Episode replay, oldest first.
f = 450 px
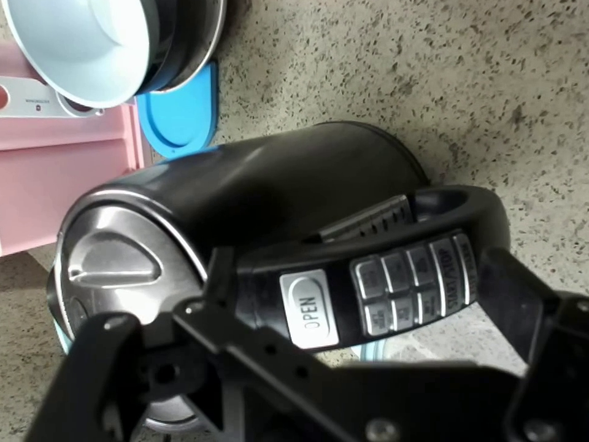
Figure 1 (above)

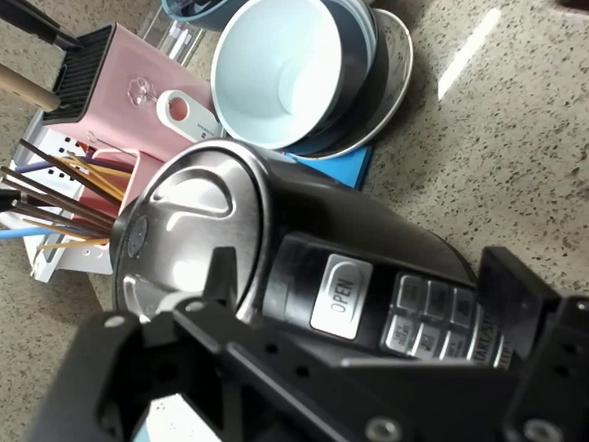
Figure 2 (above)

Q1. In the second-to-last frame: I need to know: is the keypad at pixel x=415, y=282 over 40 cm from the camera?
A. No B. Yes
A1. A. No

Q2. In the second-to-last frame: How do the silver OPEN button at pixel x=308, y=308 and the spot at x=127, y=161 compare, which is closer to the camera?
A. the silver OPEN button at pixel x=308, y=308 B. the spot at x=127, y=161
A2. A. the silver OPEN button at pixel x=308, y=308

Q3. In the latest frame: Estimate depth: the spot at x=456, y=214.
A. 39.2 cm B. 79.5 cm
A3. A. 39.2 cm

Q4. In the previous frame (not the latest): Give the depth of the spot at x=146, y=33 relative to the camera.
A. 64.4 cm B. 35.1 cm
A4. B. 35.1 cm

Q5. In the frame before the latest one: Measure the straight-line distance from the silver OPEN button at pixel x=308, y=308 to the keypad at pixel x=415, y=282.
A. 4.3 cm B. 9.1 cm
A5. A. 4.3 cm

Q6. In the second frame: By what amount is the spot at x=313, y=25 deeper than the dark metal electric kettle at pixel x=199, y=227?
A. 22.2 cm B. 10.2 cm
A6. A. 22.2 cm

